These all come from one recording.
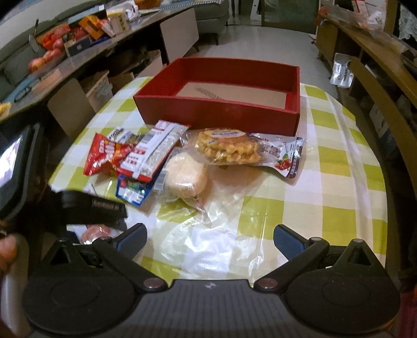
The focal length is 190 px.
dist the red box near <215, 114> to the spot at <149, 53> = 71 cm
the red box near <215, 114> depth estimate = 29 cm
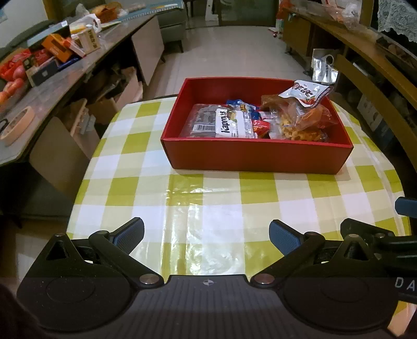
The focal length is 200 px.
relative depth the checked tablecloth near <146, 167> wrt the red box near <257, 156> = 6 cm
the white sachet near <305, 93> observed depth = 26 cm
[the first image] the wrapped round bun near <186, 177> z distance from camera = 24 cm
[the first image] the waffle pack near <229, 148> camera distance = 22 cm
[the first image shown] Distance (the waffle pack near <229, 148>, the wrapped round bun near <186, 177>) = 6 cm
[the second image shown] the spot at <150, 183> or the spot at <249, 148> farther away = The spot at <150, 183>
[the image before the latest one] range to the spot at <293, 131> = 26 cm
